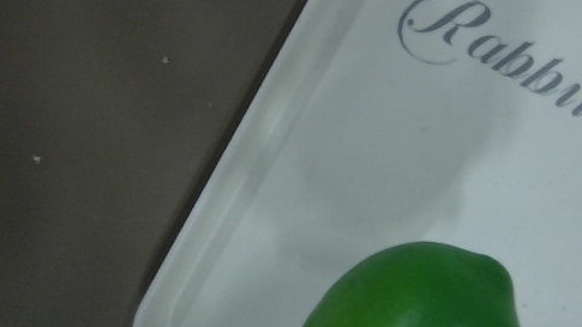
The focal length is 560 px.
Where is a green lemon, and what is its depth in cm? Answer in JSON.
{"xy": [407, 313], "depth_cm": 12.9}
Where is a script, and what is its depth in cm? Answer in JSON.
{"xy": [515, 67], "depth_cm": 19.7}
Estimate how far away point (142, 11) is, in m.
0.20
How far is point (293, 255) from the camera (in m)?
0.21
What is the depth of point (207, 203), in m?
0.20
